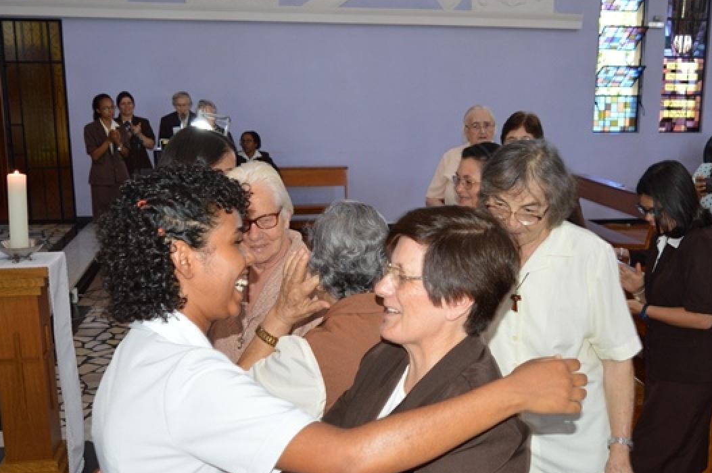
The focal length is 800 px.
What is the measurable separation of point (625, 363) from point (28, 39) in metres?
9.96

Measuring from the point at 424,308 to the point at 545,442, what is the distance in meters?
0.98

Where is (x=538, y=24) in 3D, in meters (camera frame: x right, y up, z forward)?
(2.49, 2.88, 10.89)

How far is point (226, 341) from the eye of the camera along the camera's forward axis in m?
2.60

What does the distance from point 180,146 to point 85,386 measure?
271 cm

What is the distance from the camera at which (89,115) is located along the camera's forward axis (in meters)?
10.6

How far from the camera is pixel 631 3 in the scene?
1132 cm

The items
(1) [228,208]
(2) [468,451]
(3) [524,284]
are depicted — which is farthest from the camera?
(3) [524,284]

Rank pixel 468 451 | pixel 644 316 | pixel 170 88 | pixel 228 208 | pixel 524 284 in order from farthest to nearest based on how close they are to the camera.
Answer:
pixel 170 88 > pixel 644 316 > pixel 524 284 > pixel 228 208 > pixel 468 451

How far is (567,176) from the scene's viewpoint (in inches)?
90.6

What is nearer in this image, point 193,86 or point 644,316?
point 644,316

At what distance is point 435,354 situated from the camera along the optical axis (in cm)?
146

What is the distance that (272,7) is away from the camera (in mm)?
10390

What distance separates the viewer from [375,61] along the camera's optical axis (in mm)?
10836

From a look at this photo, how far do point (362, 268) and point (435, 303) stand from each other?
0.52 m

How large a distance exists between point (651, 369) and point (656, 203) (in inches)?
25.3

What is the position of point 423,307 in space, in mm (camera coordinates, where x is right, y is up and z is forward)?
(122, -129, 1430)

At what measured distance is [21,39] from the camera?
1047 centimetres

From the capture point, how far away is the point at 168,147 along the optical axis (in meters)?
3.10

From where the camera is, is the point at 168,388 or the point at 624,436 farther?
the point at 624,436

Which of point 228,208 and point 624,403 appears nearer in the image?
point 228,208

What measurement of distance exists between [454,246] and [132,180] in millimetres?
602

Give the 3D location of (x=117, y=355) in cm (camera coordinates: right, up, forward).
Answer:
(-42, -21, 144)
